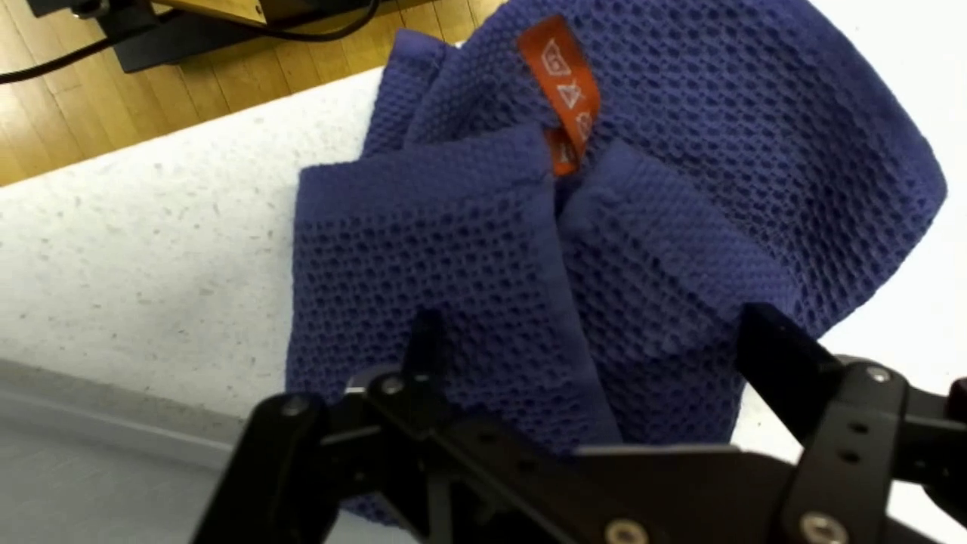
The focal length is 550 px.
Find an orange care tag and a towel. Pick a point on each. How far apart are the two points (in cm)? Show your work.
Orange care tag: pixel (566, 83), depth ≈ 16.9 cm
Towel: pixel (424, 250), depth ≈ 15.2 cm
Difference in the image plane ≈ 6.7 cm
Depth difference = 16.9 - 15.2 = 1.7 cm
Distance = √(difference in the image plane² + depth difference²) = √(6.7² + 1.7²) = 6.9 cm
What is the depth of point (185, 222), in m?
0.191
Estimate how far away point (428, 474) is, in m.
0.098
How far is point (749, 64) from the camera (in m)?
0.174
